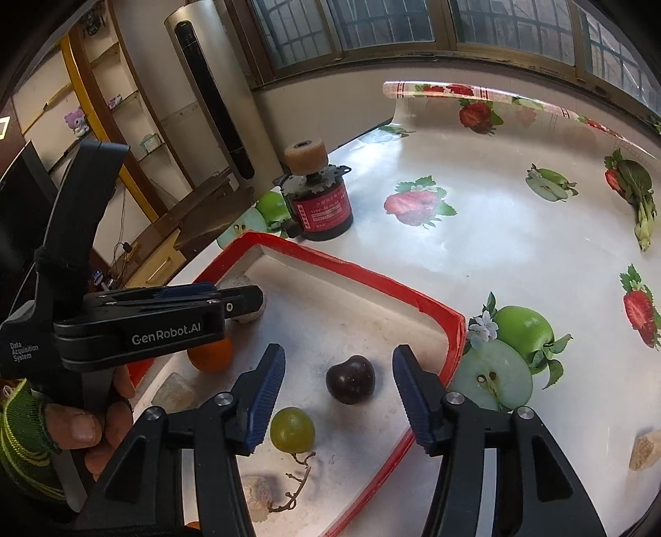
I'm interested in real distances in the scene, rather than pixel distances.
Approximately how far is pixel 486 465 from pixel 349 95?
1555mm

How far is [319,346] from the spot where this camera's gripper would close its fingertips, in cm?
4.2

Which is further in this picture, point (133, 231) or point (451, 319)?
point (133, 231)

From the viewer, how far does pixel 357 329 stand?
170 millimetres

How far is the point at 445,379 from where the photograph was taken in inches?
4.44

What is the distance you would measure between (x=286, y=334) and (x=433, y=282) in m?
0.12

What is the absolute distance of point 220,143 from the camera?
145.7 cm

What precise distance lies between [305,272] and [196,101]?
6.683ft

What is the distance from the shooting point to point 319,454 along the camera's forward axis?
125 millimetres

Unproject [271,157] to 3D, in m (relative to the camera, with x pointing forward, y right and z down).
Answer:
(1.706, -0.498, -0.958)

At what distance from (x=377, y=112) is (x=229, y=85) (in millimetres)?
981

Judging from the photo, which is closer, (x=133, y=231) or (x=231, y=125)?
(x=231, y=125)

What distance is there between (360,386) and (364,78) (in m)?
1.43

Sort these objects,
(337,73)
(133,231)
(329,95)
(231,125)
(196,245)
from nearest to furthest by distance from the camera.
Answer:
(196,245), (337,73), (329,95), (231,125), (133,231)

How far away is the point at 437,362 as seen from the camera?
0.14 metres

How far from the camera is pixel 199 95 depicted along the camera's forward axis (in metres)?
1.14

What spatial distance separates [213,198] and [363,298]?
1328 millimetres

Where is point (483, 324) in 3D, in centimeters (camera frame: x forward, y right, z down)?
(15.0, 9.9, 2.7)

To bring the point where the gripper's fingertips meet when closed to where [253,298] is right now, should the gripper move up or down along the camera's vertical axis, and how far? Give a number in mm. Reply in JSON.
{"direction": "up", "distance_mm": 27}

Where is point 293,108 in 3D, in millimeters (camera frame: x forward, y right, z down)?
(1418, -295, -1198)

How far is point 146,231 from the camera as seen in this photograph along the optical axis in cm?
149.1

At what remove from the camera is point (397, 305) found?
0.531 feet

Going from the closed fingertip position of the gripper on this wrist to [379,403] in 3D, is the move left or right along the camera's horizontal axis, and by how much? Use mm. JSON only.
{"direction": "right", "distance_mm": 23}

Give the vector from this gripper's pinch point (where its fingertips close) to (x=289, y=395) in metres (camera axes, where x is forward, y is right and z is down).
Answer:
(0.022, -0.032, 0.035)

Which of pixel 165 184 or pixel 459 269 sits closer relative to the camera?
pixel 459 269

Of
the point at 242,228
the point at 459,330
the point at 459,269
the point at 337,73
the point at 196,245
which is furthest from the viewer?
the point at 337,73

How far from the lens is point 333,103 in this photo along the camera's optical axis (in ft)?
4.06
